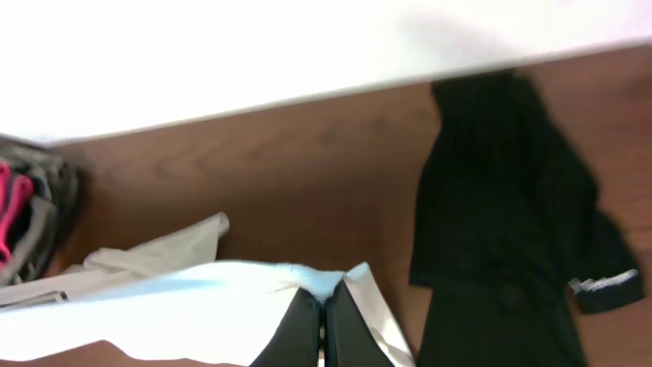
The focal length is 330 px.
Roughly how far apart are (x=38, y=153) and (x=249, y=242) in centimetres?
55.5

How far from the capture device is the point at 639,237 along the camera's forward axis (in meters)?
0.421

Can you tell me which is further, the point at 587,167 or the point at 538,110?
the point at 538,110

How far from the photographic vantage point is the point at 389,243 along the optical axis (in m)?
0.489

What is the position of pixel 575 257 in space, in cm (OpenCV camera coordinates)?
(31.9, 9.5, 41.4)

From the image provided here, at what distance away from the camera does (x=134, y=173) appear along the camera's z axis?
25.56 inches

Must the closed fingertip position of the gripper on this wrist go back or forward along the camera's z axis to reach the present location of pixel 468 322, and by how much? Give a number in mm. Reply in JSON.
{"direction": "forward", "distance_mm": 325}

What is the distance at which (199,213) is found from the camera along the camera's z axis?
0.580 m

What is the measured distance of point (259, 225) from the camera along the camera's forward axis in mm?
546

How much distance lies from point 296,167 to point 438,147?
23.8 centimetres

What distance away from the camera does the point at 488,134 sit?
0.518 meters

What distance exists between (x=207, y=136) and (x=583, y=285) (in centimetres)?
63.7

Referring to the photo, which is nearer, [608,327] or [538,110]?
[608,327]

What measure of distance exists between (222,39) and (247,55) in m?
0.045

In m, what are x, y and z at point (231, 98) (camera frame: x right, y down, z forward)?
(-0.171, -0.157, 0.619)

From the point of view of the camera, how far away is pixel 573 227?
43.0 cm

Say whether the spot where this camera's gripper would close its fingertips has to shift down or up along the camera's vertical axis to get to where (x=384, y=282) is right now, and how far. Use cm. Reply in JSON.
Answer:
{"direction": "down", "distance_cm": 10.8}

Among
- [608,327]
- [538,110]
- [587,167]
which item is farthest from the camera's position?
[538,110]

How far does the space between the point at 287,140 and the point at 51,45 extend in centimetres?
38.4

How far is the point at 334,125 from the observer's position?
0.597 m

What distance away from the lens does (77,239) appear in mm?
613

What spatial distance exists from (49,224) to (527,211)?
77.4cm

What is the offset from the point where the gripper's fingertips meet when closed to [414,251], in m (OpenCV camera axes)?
(0.131, 0.065, 0.380)

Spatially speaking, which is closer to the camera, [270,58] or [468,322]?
[468,322]

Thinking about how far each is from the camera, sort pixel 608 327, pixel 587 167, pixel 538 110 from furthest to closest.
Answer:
pixel 538 110 > pixel 587 167 > pixel 608 327

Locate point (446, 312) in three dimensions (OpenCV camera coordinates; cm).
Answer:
(16.2, 17.1, 43.1)

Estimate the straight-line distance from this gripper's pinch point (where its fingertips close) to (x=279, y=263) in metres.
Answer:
0.431
